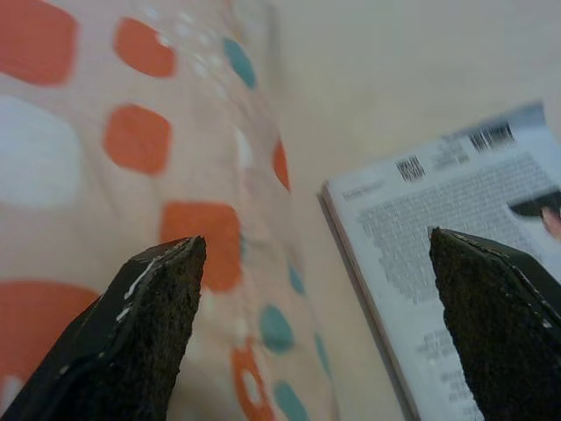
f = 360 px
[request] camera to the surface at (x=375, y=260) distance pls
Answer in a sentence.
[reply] The estimated depth of the surface at (x=375, y=260) from the camera is 8.0 in.
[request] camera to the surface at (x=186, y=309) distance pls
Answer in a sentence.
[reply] The estimated depth of the surface at (x=186, y=309) from the camera is 3.6 in.
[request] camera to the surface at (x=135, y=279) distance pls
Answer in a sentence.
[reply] The estimated depth of the surface at (x=135, y=279) from the camera is 2.8 in.
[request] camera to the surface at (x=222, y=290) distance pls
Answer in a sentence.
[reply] The estimated depth of the surface at (x=222, y=290) from the camera is 5.0 in.
